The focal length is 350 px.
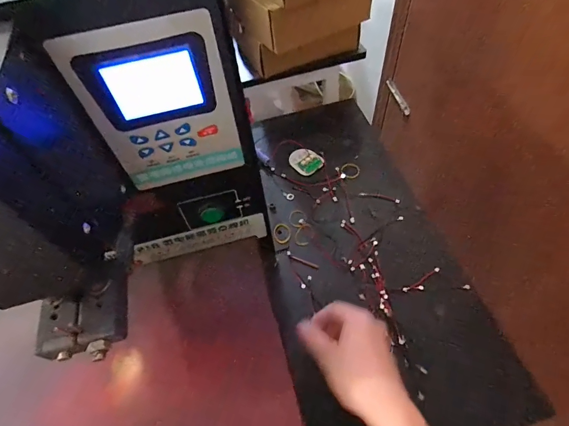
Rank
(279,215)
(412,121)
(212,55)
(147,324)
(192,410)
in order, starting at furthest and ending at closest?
(412,121)
(279,215)
(147,324)
(192,410)
(212,55)

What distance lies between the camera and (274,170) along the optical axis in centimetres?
60.4

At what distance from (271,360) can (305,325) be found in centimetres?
8.5

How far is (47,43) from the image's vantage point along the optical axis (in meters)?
0.217

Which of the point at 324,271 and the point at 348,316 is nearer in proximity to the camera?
the point at 348,316

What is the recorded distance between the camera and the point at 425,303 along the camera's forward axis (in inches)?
17.71

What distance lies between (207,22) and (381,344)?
305mm

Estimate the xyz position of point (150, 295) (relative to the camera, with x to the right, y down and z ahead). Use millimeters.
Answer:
(-136, 84, 354)

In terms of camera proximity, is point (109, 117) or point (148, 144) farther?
point (148, 144)

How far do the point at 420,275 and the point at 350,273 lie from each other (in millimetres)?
94

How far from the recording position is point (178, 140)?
1.010ft

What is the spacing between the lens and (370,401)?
298 millimetres

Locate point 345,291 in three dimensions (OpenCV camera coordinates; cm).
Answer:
(8.2, 10.7, 47.4)

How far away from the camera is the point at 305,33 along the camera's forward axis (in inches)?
24.20

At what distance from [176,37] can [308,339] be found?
0.298 m

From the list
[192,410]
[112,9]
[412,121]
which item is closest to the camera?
[112,9]

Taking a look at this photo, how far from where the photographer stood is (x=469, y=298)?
43.8 centimetres

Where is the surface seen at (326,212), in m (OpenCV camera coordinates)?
(0.066, 0.000, 0.547)

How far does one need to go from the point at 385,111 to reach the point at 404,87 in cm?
12.5

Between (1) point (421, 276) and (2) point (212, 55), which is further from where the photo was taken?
(1) point (421, 276)

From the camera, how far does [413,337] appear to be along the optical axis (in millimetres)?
429

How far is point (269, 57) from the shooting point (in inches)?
24.97

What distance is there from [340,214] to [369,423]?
0.306m
